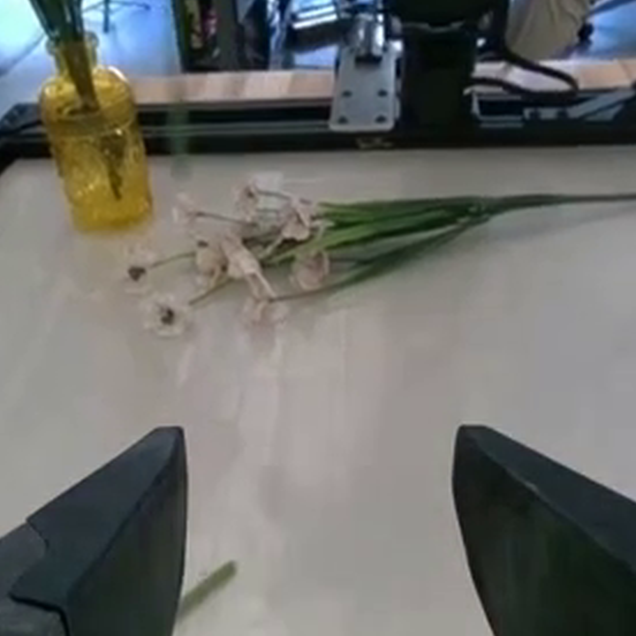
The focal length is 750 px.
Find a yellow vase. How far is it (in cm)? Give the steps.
Position in the image: (88, 107)
Edge pixels: (74, 42), (110, 225)
Apparent size = sqrt((110 - 74)^2 + (225 - 42)^2) = 187 px
Actual size ≈ 12.2 cm
Distance from the camera = focal length * actual size / apparent size = 750 * 12.2 / 187 = 48.9 cm
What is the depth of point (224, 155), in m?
0.61
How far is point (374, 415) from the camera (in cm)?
37.0
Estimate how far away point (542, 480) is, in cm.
8.6
